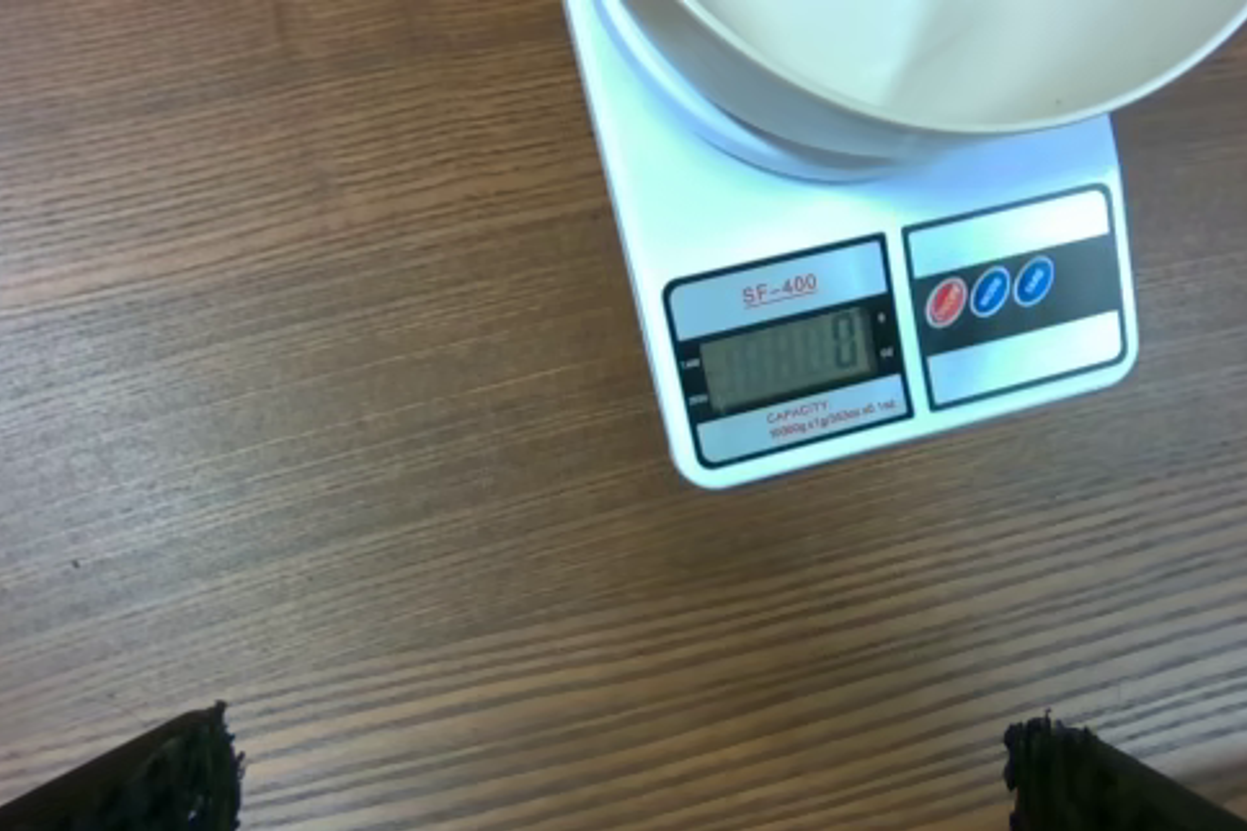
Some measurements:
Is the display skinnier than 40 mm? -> yes
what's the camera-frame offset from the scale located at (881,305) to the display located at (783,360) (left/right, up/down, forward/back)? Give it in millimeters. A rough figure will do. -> 29 mm left / 16 mm down / 2 mm back
